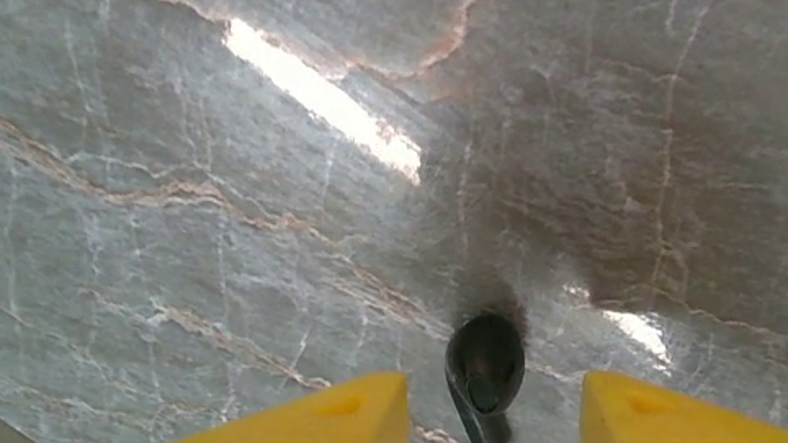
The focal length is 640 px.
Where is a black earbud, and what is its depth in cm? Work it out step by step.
Location: (483, 353)
Endpoints: (450, 390), (517, 390)
Size in pixels = 517 - 450 = 67 px
True size ≈ 1.1 cm
Distance = focal length · true size / size in pixels = 640 · 1.1 / 67 = 10.5 cm
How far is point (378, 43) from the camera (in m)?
0.102
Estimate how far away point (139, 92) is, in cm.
11.3
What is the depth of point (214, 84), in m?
0.109
